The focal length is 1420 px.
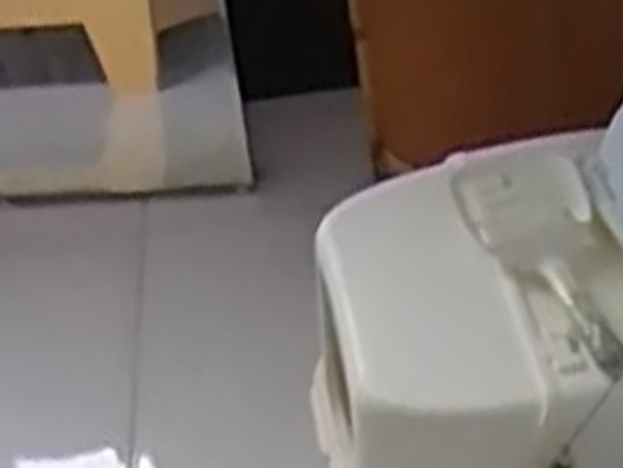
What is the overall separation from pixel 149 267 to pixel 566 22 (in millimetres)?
693

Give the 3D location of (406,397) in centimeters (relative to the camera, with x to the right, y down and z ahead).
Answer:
(8.8, 15.2, 131.4)

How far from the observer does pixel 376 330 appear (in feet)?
4.505

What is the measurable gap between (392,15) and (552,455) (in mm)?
743

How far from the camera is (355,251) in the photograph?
1.437 metres

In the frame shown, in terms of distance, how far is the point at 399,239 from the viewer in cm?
142.5

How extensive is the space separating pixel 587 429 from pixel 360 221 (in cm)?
35.9

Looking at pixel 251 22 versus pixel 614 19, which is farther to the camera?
pixel 251 22

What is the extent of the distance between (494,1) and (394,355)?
572 millimetres

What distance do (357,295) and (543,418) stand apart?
9.90 inches

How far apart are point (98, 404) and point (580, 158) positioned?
1.209 meters

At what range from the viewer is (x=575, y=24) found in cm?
177.6

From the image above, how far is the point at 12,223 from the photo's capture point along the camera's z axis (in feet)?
7.327

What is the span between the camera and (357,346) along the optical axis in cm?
136.5

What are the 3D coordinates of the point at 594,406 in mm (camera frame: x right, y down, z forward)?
(247, 150, 1220)

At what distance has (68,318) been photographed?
2.316 metres

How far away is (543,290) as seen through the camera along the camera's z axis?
133.5cm

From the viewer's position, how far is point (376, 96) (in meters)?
1.900

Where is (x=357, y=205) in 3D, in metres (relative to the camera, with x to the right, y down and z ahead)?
(0.048, -0.029, 1.465)
